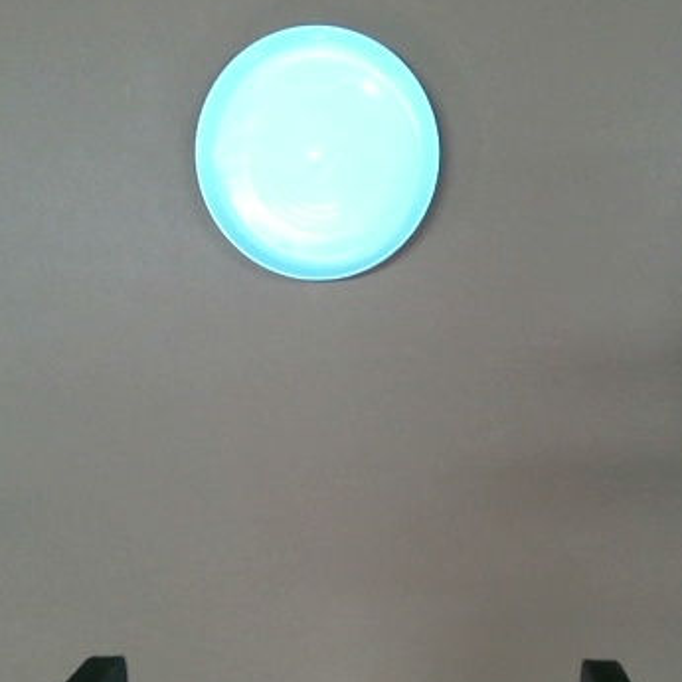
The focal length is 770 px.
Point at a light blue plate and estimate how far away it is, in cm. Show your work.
Location: (319, 137)
Edges: (317, 26), (317, 279)
Size in pixels = 279 - 26 = 253 px
Actual size ≈ 18.5 cm
Depth = focal length · actual size / size in pixels = 770 · 18.5 / 253 = 56.3 cm
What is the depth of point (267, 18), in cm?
57.8
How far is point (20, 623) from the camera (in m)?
0.67
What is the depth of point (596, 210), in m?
0.59
